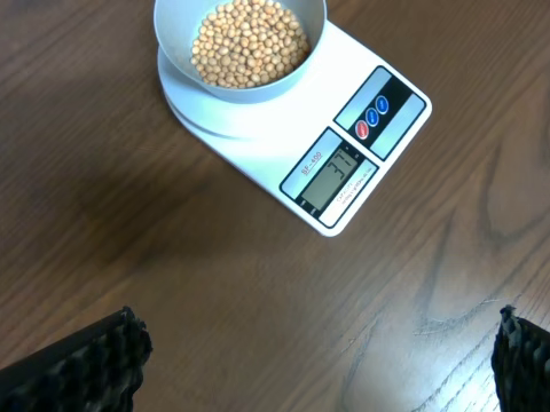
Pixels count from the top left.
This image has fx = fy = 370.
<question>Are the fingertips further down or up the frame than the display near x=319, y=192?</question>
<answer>Down</answer>
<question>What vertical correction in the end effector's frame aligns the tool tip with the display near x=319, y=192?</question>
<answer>5.1 cm down</answer>
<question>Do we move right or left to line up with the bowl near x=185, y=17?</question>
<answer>Left</answer>
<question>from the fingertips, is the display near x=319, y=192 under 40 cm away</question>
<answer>Yes</answer>
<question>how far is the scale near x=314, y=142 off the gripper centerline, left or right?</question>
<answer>0.8 cm left</answer>
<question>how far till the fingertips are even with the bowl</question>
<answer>24.7 cm</answer>
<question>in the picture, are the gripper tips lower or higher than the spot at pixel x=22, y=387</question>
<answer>Higher</answer>
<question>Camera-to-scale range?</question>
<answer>30.8 cm</answer>
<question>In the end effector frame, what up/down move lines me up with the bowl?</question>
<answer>7.8 cm up</answer>
